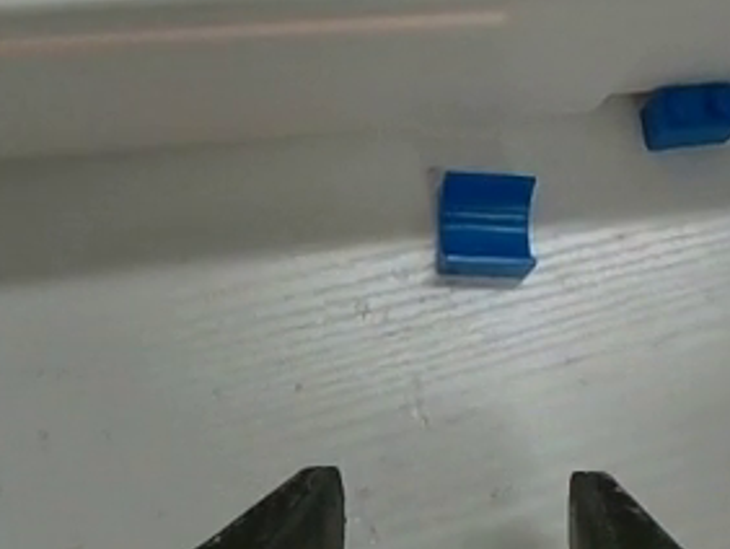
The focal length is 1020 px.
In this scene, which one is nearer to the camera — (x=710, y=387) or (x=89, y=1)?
(x=89, y=1)

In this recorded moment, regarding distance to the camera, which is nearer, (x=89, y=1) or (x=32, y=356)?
(x=89, y=1)

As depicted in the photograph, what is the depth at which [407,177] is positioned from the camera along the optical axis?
18.2cm

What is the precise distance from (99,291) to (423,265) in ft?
0.177

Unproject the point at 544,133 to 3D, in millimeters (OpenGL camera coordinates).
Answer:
(33, 26, -186)

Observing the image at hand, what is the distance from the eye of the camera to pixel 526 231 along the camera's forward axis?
176 mm

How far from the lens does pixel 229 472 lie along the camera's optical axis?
0.169 m

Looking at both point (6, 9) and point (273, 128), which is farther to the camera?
point (273, 128)

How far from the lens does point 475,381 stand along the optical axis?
17.4 centimetres

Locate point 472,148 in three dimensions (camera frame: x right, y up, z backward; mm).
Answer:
(20, 22, -184)

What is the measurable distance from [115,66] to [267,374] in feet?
0.186

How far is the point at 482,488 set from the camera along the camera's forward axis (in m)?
0.170

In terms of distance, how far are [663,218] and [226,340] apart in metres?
0.081

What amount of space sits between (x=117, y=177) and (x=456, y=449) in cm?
7.3

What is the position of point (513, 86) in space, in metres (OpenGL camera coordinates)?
(0.025, 0.030, -0.167)

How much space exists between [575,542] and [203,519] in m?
0.064

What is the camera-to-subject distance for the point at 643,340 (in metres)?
0.177

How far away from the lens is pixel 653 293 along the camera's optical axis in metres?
0.179

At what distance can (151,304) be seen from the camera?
0.175 m

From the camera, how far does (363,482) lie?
0.169 metres

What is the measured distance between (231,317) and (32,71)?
0.053 meters
